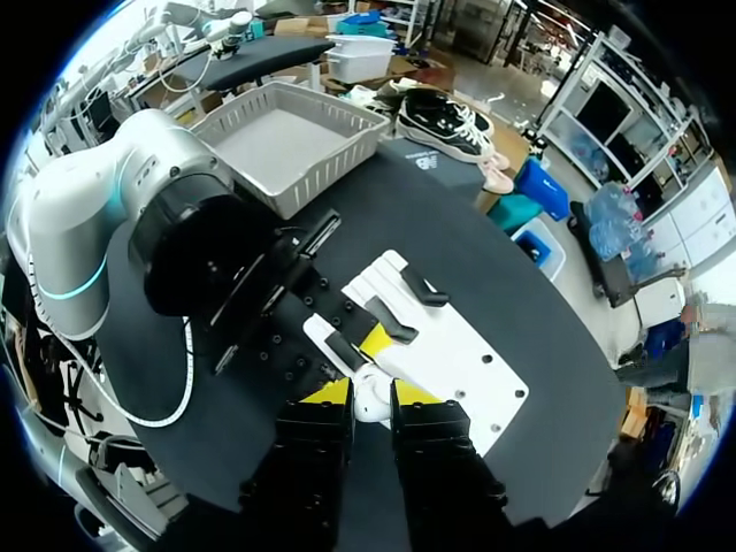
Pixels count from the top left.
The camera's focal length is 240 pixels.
depth to point [217, 308] (m) ... 0.124
viewer distance to point [191, 216] (m) ... 0.070
point [361, 188] depth estimate (m) ... 0.374
